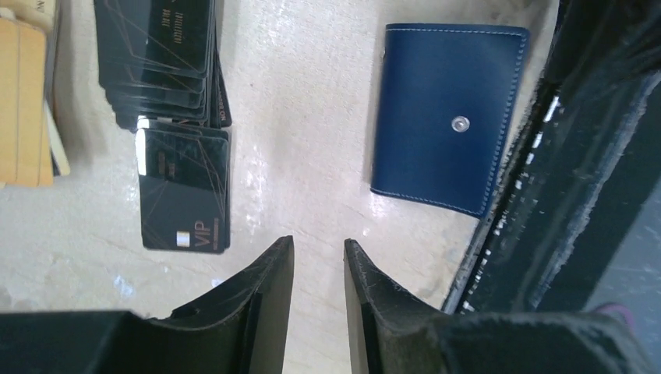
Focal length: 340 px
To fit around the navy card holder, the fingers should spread 74 mm.
